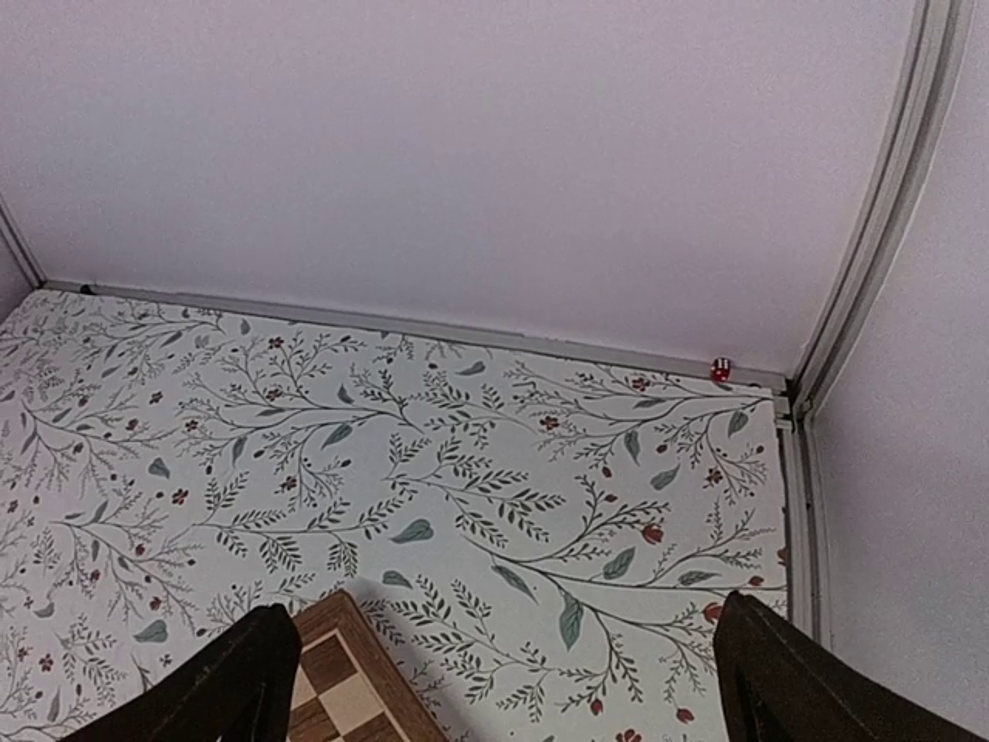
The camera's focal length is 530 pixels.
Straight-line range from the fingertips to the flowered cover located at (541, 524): 0.284m.
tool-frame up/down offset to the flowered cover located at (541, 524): 0.173m down.
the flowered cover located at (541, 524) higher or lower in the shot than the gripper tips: Higher.
